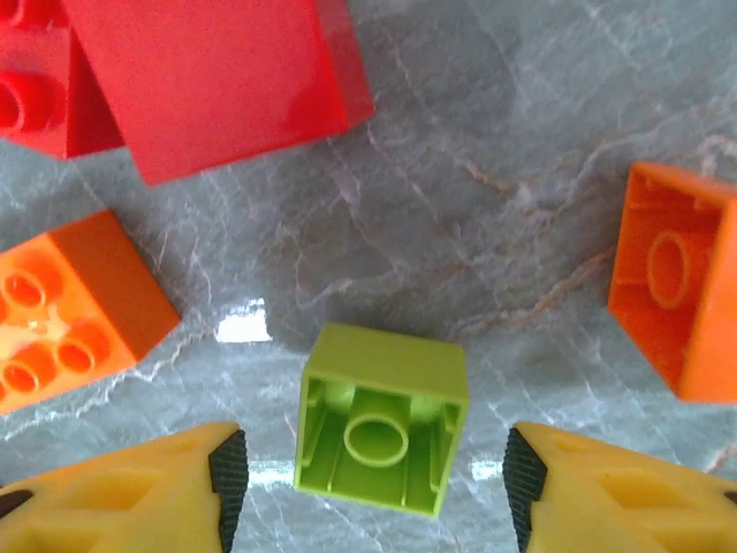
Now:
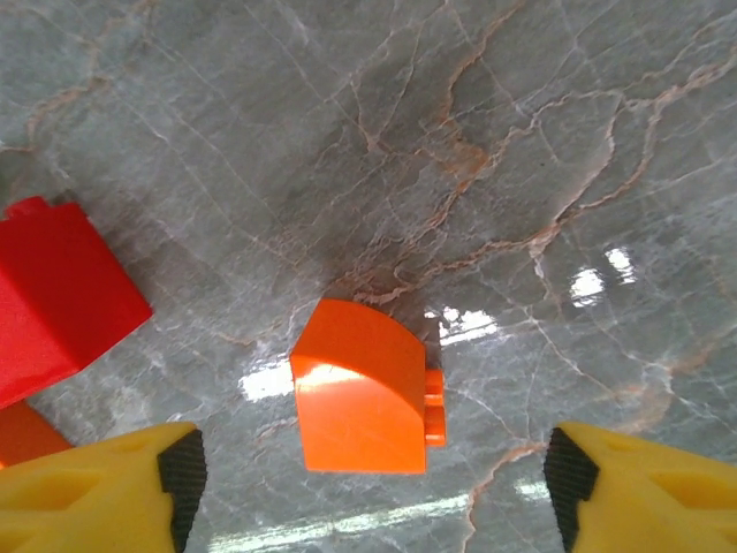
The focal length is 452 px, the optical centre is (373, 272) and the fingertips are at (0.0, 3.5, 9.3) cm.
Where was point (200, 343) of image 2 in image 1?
[430, 175]
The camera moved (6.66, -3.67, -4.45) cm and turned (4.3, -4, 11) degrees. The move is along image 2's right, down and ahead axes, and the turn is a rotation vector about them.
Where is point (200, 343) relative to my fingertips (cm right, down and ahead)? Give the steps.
Same point in image 1: (430, 175)
Lens distortion: small
Corrected for the turn = (430, 175) rotated by (-4.3, 4, -11) degrees = (445, 197)
Shift in x = 445 - 200 = 245 px
Pixels from centre = 445 - 373 = 72 px
Depth = (focal length * move right - pixels from centre * move ahead) / shift = (452 * 6.66 - 72 * (-4.45)) / 245 = (3010.32 - (-320.4)) / 245 = 3330.72 / 245 = 13.6 cm
Right of the camera = (x - centre x) * depth / focal length = (200 - 373) * 13.6 / 452 = -5.2 cm
Down from the camera = (y - centre y) * depth / focal length = (343 - 272) * 13.6 / 452 = 2.1 cm
From the fingertips = (right, down, depth) - fingertips = (-5.2, 2.1, 13.6) - (0.0, 3.5, 9.3) = (-5.2, -1.4, 4.3) cm
Is that point where the fingertips would close? no
